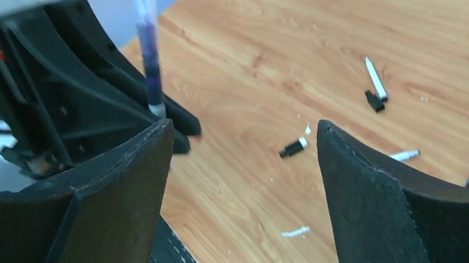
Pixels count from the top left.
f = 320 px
- Which is true of the purple pen located at (143, 0) compared with the white pen located at (376, 79): it is farther from the camera, or it is closer to the camera?
[A] closer [B] farther
- [A] closer
- Where is the white pen located at (376, 79) relative to the purple pen located at (143, 0) in the image, left or right?
[A] right [B] left
- [A] right
- When the purple pen located at (143, 0) is moved to the white pen located at (376, 79), is the motion up or down in the image?
[A] down [B] up
- [A] down
